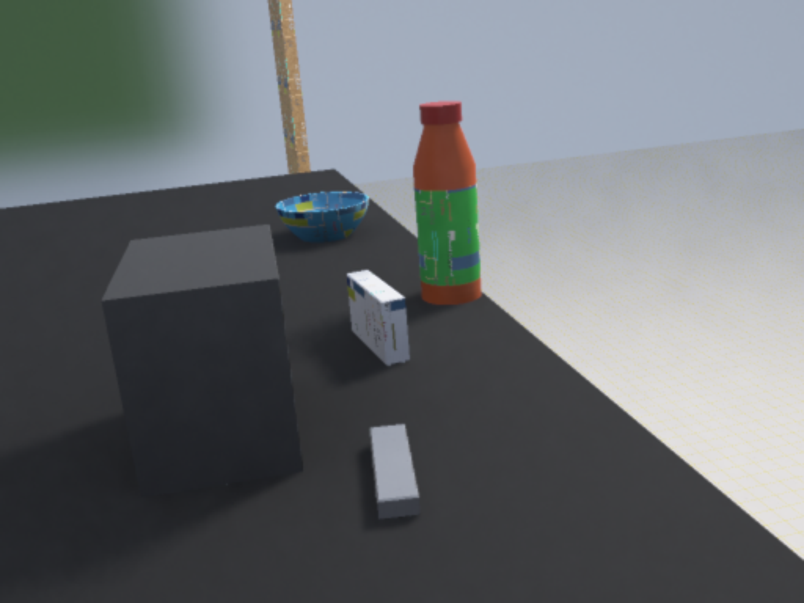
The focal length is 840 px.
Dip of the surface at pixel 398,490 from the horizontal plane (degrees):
2
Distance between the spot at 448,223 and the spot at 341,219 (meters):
0.226
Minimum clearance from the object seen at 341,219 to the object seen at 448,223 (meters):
0.177
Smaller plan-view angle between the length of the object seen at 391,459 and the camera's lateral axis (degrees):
85
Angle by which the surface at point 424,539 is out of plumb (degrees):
90
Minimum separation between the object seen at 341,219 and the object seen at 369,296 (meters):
0.236
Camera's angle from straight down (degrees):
71
